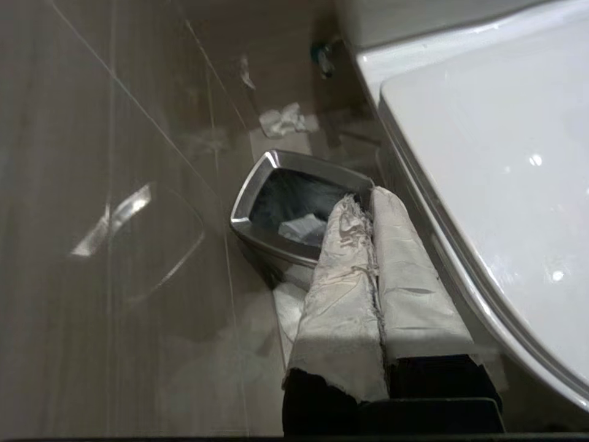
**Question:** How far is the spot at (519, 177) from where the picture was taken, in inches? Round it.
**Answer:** about 17 inches

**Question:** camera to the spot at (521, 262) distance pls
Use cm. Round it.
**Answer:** about 39 centimeters

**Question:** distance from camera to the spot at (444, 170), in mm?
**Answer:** about 445 millimeters

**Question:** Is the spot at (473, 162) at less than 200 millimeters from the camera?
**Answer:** no

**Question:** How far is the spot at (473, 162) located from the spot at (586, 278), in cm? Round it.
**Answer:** about 17 centimeters

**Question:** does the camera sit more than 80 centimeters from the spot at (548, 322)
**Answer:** no

